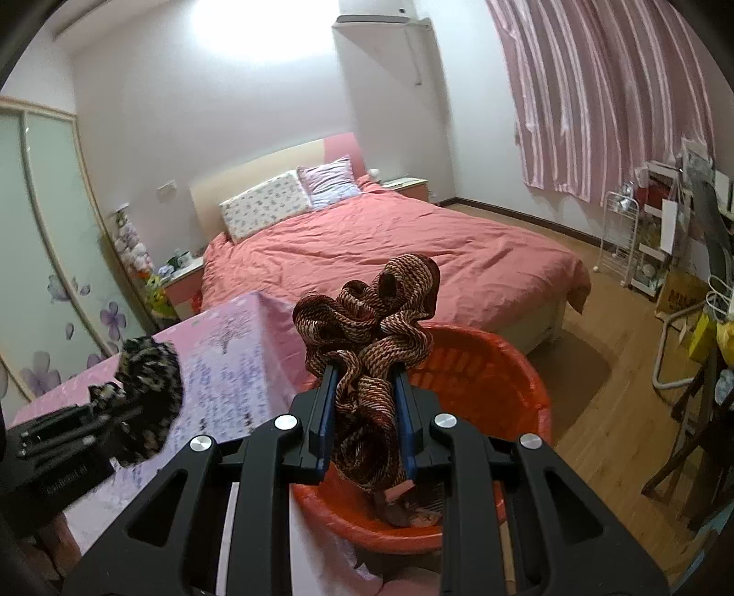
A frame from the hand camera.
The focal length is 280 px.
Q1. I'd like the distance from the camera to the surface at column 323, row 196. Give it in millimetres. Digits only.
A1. 2111

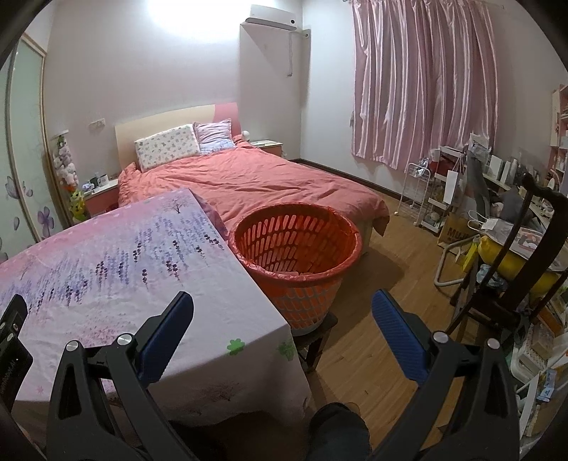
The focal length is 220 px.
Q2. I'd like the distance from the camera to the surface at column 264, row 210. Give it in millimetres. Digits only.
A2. 550

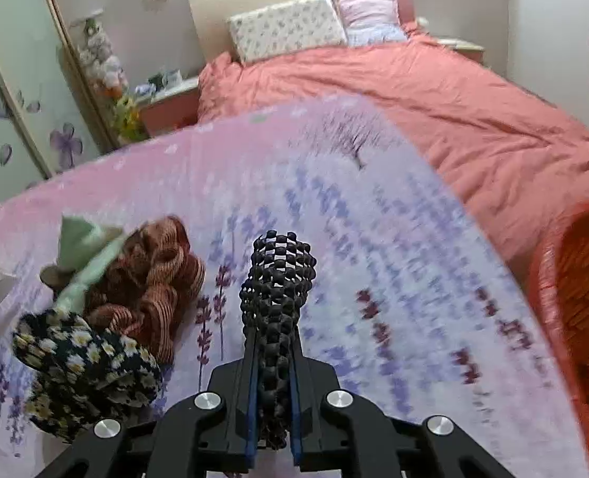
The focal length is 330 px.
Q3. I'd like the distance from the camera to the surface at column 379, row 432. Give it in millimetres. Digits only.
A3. 63

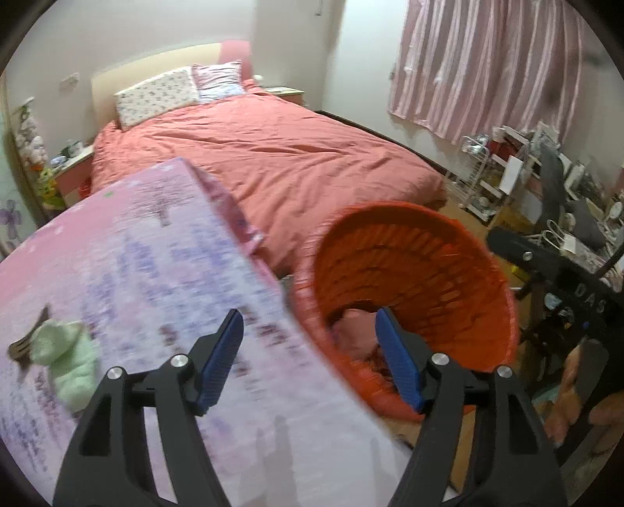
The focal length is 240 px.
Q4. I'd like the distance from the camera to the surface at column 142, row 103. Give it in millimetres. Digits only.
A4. 1186

